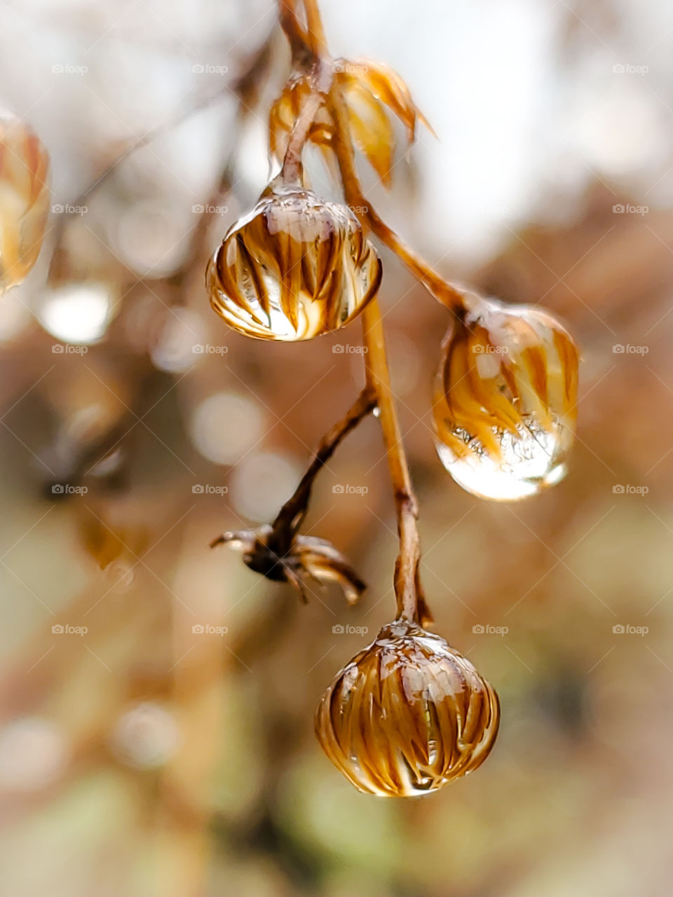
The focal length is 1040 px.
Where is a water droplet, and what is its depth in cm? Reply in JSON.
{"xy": [514, 462], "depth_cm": 3.6}
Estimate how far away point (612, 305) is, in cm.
5.4
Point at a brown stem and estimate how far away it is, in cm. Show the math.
Location: (397, 471)
Edges: (371, 303), (419, 622)
Size in pixels = √((419 - 371)² + (622 - 303)²) = 323 px
Actual size ≈ 1.2 cm
Depth = focal length · actual size / size in pixels = 1040 · 1.2 / 323 = 3.9 cm
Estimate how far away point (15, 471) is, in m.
0.052
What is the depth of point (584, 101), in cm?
5.4
